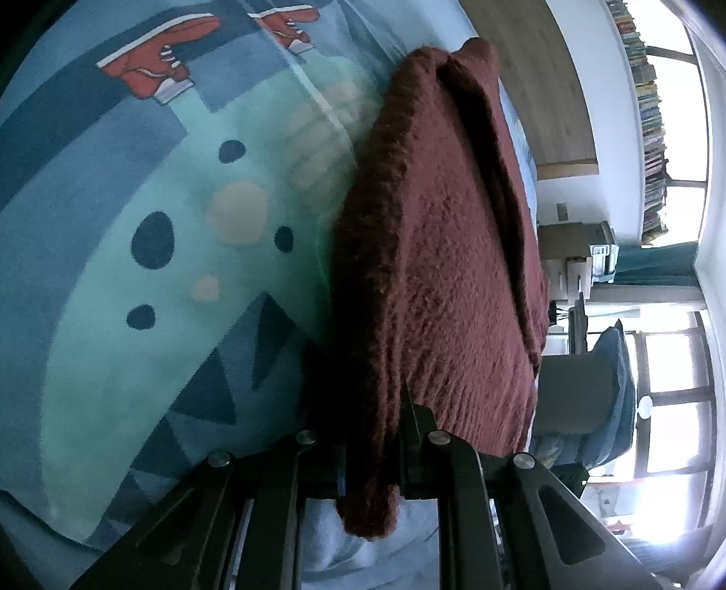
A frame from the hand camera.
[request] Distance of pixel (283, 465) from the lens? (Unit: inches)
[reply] 2.6 in
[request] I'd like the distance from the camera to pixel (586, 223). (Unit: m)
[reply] 1.749 m
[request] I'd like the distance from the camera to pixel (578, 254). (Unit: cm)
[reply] 163.9 cm
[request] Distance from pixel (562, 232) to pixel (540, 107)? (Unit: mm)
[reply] 1052 mm
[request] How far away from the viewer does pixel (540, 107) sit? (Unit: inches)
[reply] 47.6 in
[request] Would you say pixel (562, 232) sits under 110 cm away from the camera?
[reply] No
